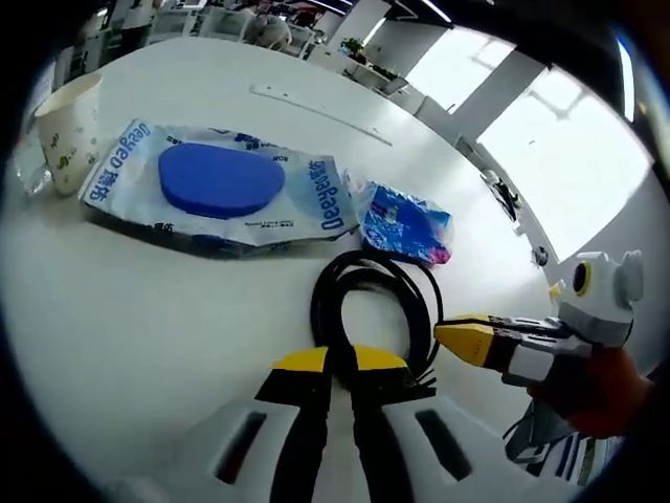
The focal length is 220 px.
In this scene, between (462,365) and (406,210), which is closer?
(462,365)

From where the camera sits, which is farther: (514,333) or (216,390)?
(514,333)

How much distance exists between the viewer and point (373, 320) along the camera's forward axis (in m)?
0.159

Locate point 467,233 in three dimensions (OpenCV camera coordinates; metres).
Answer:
(0.238, -0.032, 0.368)

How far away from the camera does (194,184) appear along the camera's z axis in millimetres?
124

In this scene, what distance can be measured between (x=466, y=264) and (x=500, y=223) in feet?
1.861

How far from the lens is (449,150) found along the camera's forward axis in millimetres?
862

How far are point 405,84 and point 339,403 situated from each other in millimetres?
3247

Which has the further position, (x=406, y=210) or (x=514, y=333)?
(x=406, y=210)

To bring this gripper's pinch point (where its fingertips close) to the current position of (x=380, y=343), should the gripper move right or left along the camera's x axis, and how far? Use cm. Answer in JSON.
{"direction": "right", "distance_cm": 3.1}

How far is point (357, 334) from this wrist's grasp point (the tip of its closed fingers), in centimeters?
2.6

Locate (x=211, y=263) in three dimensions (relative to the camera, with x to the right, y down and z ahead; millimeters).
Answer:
(-79, 8, 119)

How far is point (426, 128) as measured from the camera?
2.921 feet

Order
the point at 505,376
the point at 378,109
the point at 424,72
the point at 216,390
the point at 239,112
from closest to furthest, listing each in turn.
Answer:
1. the point at 216,390
2. the point at 505,376
3. the point at 239,112
4. the point at 378,109
5. the point at 424,72

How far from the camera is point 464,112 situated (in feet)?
7.396

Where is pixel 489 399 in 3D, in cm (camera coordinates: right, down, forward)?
(17.7, 17.9, 17.3)

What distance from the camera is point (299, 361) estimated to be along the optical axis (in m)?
0.087

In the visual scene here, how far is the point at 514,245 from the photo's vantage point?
0.642 m

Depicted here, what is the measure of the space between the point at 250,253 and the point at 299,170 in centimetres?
9.6

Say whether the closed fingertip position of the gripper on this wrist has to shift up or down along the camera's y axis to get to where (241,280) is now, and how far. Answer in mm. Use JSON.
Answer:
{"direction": "up", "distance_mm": 32}

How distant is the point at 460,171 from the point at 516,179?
1.883 meters

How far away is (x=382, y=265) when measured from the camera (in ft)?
0.604

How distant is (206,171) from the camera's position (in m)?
0.136

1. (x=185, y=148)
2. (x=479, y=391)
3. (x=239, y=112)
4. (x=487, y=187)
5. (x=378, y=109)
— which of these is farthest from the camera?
(x=487, y=187)

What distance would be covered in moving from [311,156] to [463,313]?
0.243m

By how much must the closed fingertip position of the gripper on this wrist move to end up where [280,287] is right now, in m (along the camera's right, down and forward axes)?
(-0.037, -0.027, 0.011)

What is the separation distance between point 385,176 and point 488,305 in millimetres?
249
